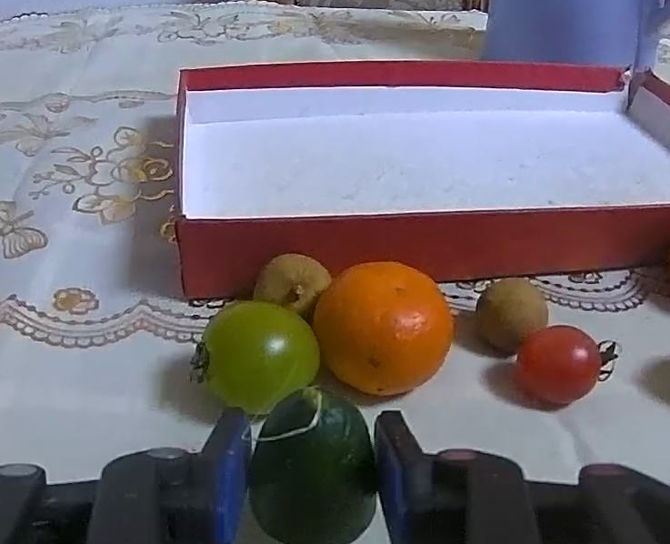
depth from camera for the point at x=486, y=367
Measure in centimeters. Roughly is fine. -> Around 23 cm.
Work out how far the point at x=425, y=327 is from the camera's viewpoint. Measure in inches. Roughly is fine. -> Around 8 in.
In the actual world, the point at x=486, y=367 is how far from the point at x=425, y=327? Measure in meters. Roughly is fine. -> Around 0.04 m.
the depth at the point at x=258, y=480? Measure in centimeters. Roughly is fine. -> Around 14 cm.
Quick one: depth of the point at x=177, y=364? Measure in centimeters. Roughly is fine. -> Around 22 cm.
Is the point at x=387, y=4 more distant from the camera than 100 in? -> Nope.
